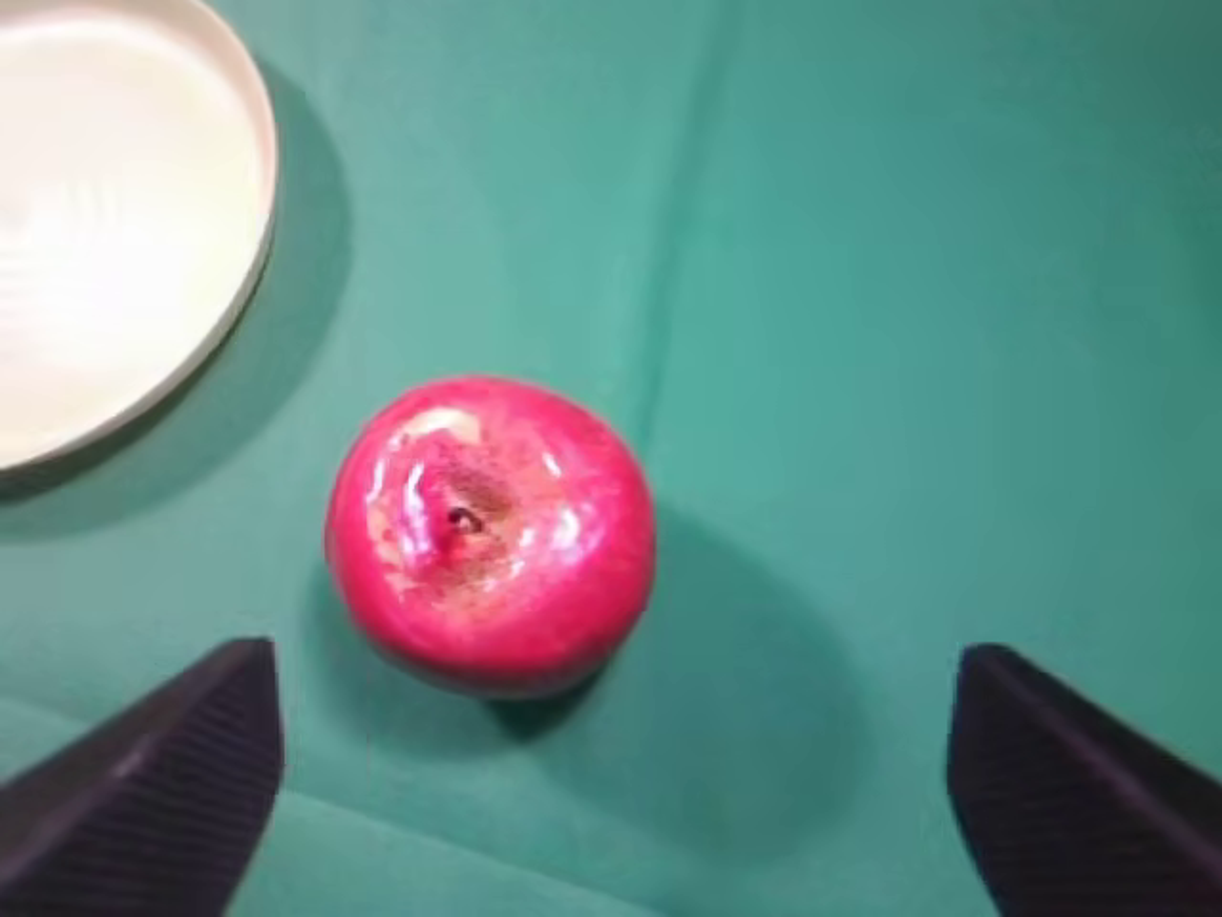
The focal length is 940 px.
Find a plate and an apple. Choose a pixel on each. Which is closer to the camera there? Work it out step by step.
Plate: pixel (94, 213), depth ≈ 31.1 cm
Apple: pixel (493, 533), depth ≈ 20.5 cm
Comparison: 20.5 < 31.1
Closer: apple
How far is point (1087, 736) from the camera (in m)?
0.093
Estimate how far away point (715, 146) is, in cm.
31.0
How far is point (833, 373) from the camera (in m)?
0.283
